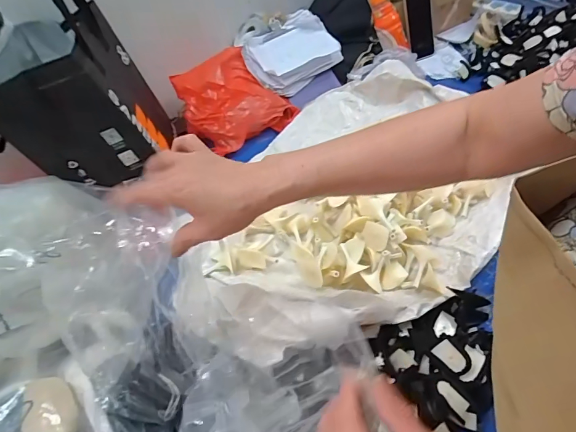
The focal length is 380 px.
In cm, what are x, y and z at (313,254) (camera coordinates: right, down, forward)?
(4.9, 6.8, 67.0)

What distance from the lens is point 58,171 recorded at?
67.6cm

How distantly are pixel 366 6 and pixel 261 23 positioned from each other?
0.917 ft

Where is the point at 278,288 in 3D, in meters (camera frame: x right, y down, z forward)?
(-0.014, 0.118, 0.620)

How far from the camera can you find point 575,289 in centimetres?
17.3

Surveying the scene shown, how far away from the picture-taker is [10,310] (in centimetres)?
47.3

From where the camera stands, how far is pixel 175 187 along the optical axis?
0.338 meters

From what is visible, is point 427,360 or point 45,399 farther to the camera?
point 427,360

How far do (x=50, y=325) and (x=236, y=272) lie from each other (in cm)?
26.4

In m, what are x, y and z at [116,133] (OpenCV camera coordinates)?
(-0.292, -0.143, 0.673)

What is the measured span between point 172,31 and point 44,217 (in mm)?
802

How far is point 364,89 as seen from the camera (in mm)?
858

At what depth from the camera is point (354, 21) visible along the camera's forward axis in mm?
954

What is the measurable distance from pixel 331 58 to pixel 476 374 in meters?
0.761

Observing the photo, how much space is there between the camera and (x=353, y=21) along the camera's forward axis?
3.137 ft

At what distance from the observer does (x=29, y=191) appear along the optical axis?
0.560 meters

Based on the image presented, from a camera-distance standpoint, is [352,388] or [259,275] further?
[259,275]

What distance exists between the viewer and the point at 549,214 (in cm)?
24.8

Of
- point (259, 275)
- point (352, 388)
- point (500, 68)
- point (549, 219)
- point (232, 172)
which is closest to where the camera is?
point (549, 219)

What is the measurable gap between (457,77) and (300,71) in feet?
1.358

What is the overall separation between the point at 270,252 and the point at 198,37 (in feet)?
2.823

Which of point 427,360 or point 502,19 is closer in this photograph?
point 427,360

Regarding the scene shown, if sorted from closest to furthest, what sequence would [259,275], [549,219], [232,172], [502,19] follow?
[549,219], [232,172], [259,275], [502,19]
